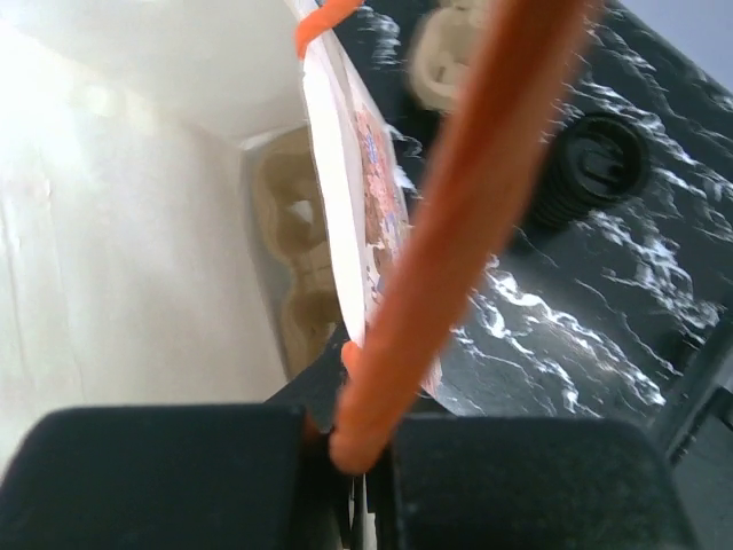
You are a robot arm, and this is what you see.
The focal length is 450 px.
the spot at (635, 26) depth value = 560 millimeters
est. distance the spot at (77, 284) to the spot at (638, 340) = 502 millimeters
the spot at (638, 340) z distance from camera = 470 millimeters
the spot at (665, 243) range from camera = 499 millimeters
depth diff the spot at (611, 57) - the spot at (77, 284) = 334 millimeters
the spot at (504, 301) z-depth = 462 millimeters
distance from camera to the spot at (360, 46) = 509 millimeters
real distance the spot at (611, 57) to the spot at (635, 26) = 63 millimeters
